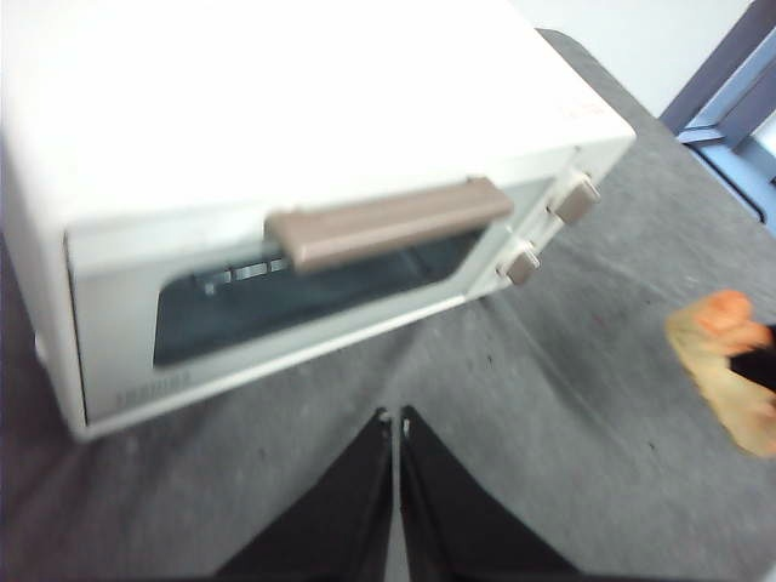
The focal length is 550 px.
Input: What distance along the pointing axis separates the jaws from the handle at x=388, y=224?
(A) 227 millimeters (B) 382 millimeters (C) 80 millimeters (D) 135 millimeters
Output: D
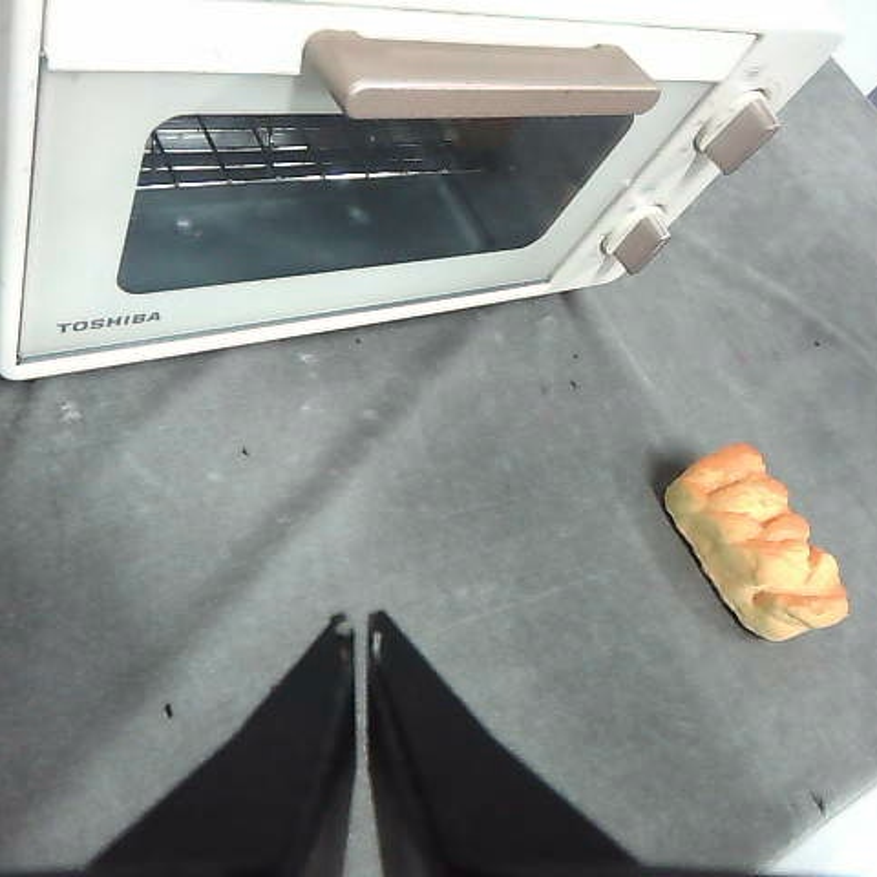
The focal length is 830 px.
Input: What distance along the pointing axis separates the jaws from the beige handle at x=486, y=77?
(A) 169 millimeters (B) 329 millimeters
Output: A
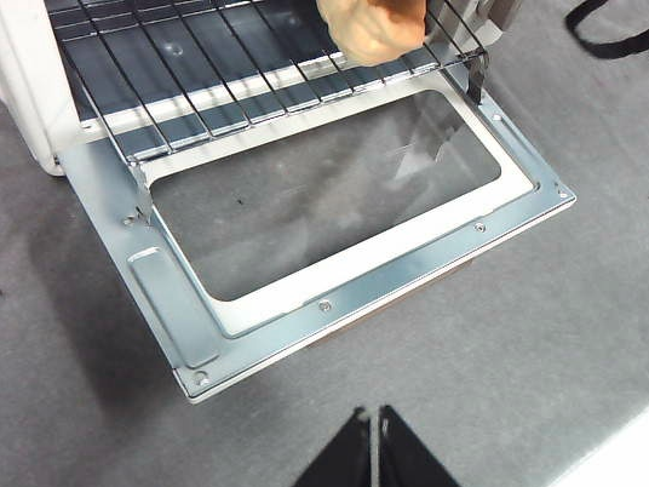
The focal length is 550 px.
Input: What distance along the pointing axis separates the jaws from the bread at x=369, y=27?
(A) 237 millimeters (B) 438 millimeters (C) 1489 millimeters (D) 808 millimeters
Output: A
